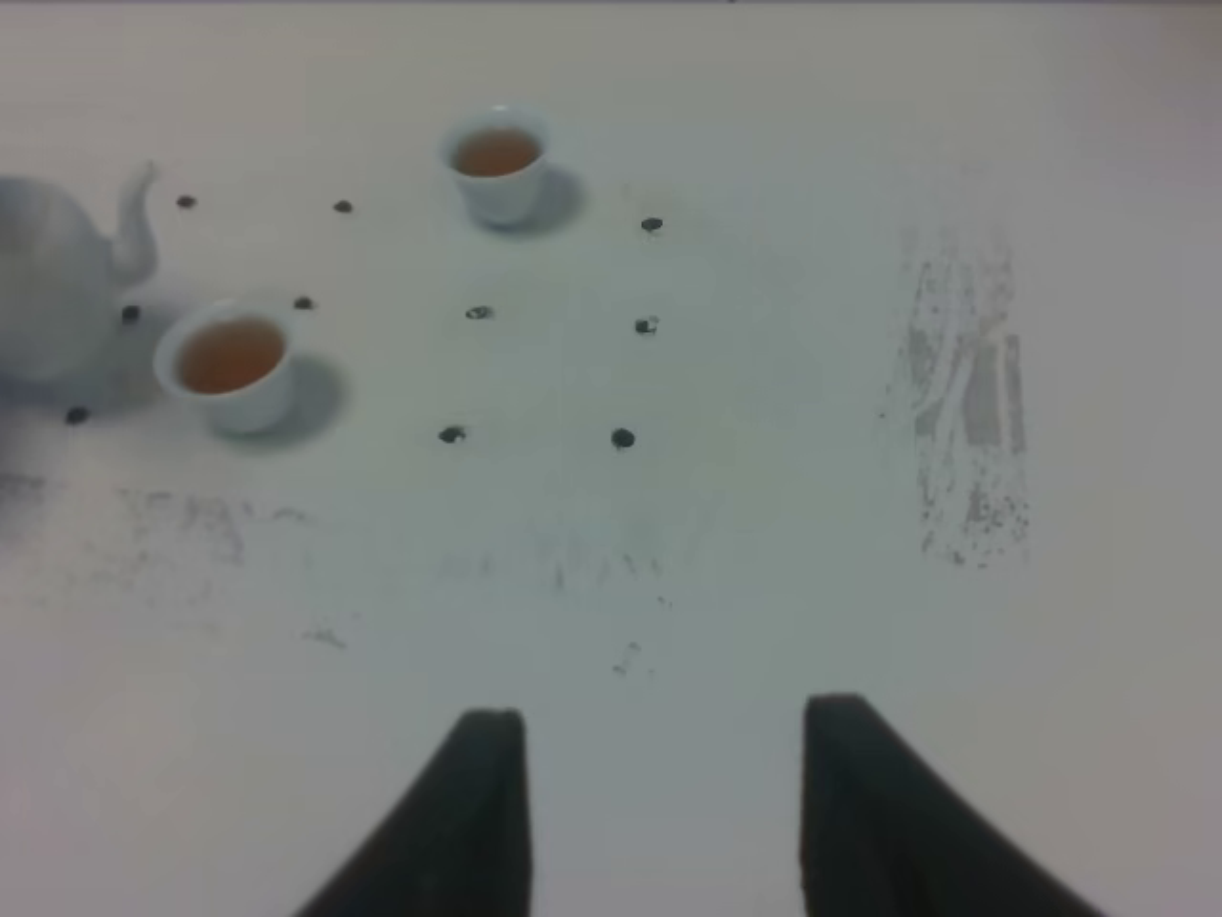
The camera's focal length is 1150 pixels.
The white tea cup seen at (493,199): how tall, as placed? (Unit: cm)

I'd say 4.3 cm.

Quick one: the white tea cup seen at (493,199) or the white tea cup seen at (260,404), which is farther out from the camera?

Probably the white tea cup seen at (493,199).

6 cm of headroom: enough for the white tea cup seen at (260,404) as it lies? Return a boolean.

True

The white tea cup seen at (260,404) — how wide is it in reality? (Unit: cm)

Somewhere near 5.5 cm.

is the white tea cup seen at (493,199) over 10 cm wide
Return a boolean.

False

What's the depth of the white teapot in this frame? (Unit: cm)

49.4 cm, roughly.

